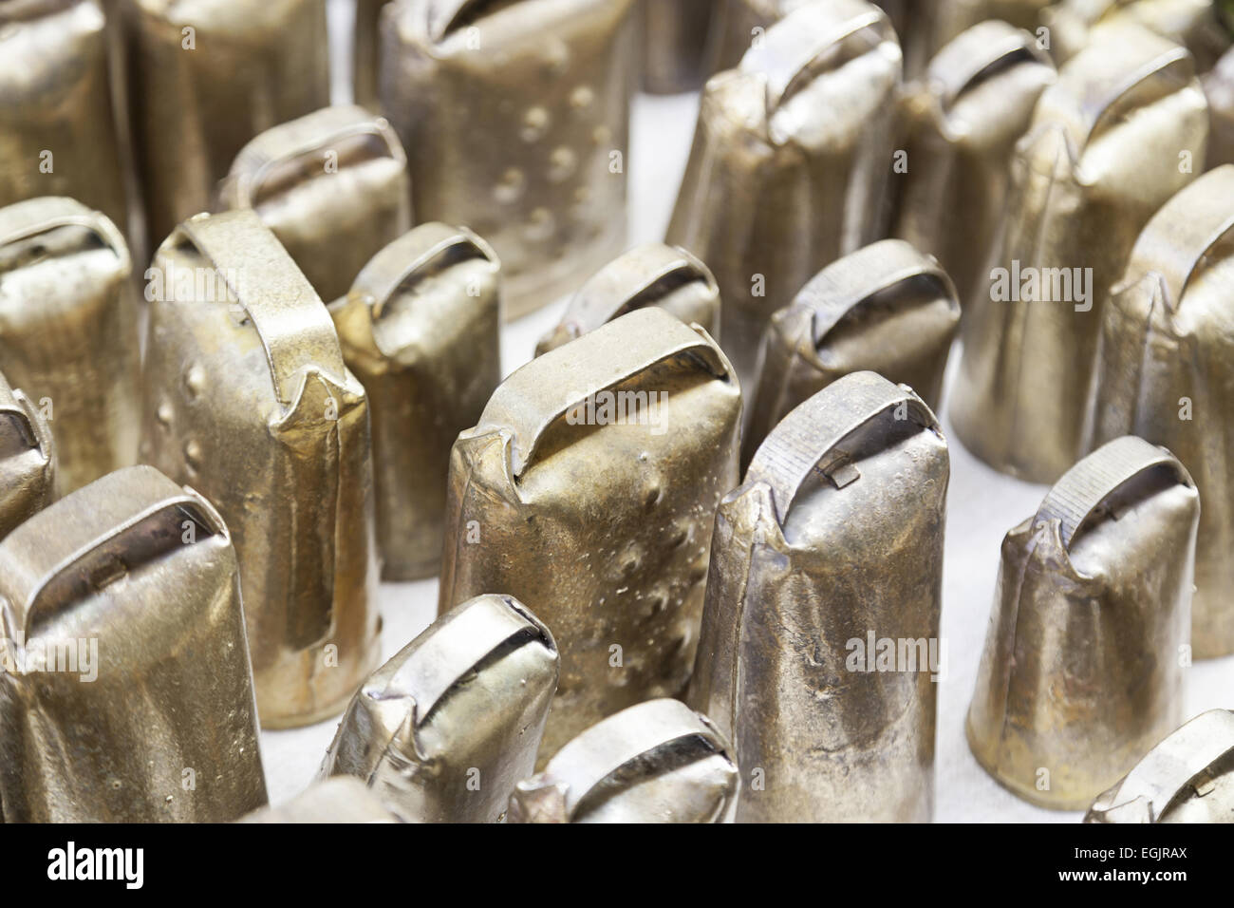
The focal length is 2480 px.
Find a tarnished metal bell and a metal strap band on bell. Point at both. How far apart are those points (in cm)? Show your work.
Tarnished metal bell: at (268, 455), depth ≈ 62.0 cm
Metal strap band on bell: at (590, 374), depth ≈ 59.7 cm
Difference in the image plane ≈ 8.3 cm
Depth difference = 62.0 - 59.7 = 2.3 cm
Distance = √(difference in the image plane² + depth difference²) = √(8.3² + 2.3²) = 8.6 cm
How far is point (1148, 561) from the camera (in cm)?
62.0
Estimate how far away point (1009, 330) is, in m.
0.730
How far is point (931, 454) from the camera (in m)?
0.600
